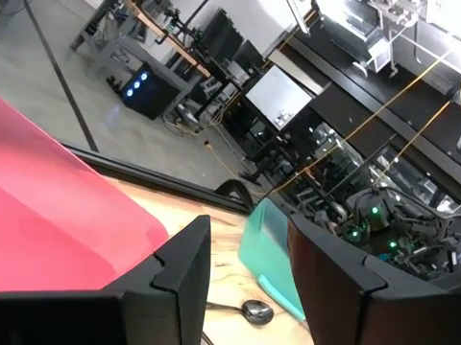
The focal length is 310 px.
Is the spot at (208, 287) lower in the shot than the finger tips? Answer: yes
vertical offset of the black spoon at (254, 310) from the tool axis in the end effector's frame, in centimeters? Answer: down 27.3
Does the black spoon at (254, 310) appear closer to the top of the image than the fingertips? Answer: no
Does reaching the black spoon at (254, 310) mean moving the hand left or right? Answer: right
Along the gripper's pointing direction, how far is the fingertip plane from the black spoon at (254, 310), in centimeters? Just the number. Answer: 24.8
